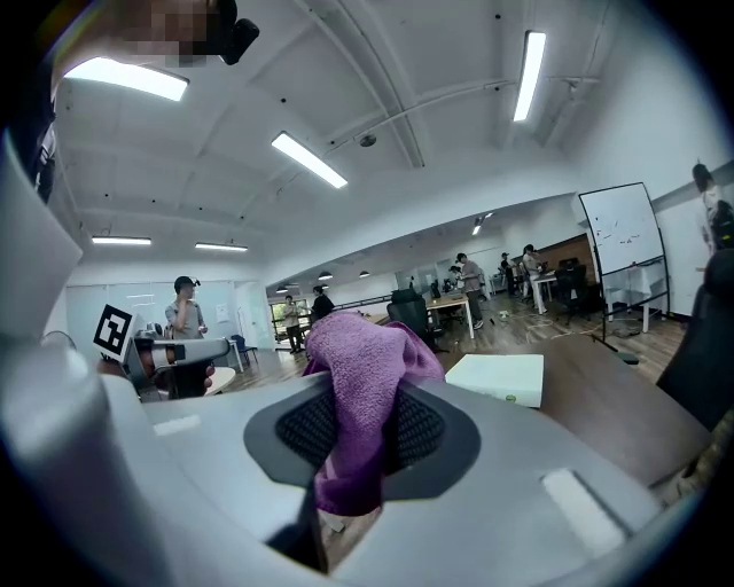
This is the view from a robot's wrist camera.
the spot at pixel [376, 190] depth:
11 ft
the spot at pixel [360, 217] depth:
12 ft
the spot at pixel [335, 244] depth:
13 ft
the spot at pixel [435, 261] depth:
17 ft
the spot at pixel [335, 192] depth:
12 ft
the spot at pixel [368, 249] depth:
12 ft
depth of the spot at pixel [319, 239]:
13 ft
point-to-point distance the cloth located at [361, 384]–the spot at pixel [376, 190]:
13 ft
